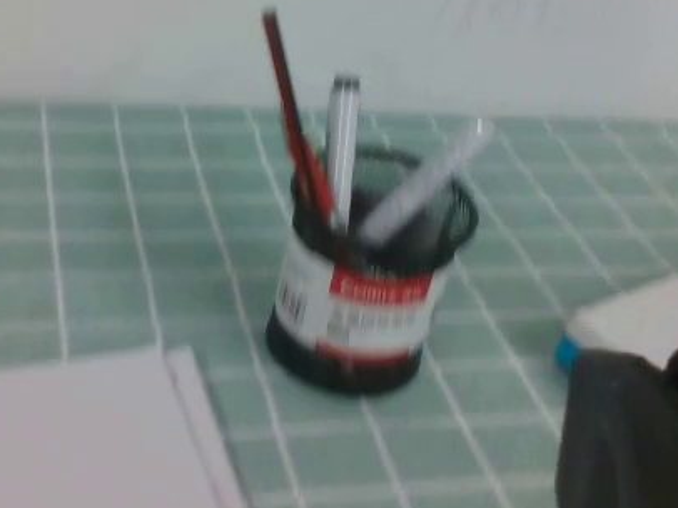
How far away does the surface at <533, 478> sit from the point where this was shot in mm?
That's 484 millimeters.
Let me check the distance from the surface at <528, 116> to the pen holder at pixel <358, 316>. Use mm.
About 368 millimeters, straight-line.
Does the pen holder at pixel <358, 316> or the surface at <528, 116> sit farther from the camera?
The surface at <528, 116> lies farther out.
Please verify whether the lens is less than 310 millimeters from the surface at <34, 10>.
nope
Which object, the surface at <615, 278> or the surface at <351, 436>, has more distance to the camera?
My answer is the surface at <615, 278>.
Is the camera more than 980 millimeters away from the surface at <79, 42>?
nope
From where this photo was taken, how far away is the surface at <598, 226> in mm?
Looks like 671 millimeters.
